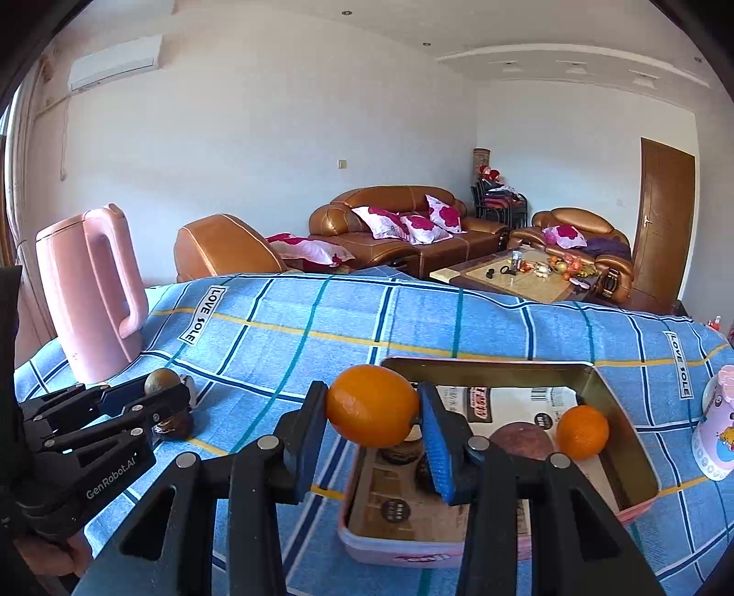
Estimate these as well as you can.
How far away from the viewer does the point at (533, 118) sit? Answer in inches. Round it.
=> ~112 in.
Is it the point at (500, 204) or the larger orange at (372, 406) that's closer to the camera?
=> The larger orange at (372, 406).
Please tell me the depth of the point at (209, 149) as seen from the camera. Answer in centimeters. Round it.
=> ~165 cm.
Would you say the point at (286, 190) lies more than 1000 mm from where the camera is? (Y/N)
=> Y.
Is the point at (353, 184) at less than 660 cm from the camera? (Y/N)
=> Y.
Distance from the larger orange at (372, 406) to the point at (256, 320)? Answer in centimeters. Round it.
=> ~26 cm.
